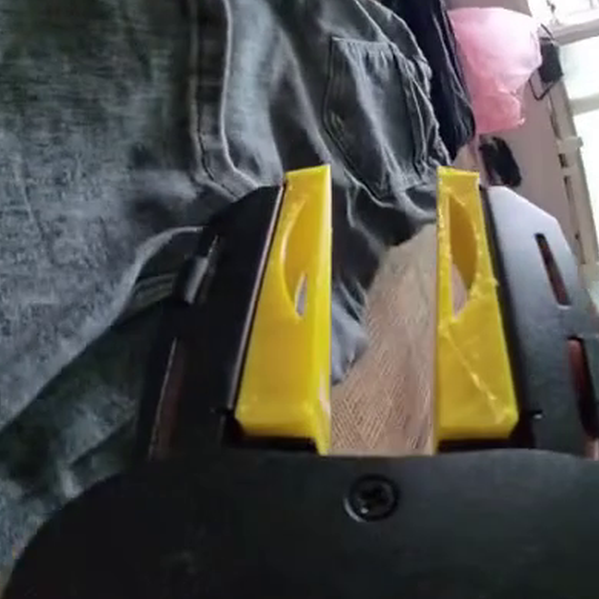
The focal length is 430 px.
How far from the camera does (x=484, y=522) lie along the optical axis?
52mm

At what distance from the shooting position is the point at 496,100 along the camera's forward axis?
3.744ft

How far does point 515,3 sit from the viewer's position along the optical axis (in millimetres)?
1381

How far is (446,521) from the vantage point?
0.053 m

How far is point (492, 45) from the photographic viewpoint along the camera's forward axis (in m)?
1.029

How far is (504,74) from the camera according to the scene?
42.99 inches

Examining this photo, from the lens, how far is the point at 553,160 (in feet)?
5.361

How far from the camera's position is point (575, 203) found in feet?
5.652

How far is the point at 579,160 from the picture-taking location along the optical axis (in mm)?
1622
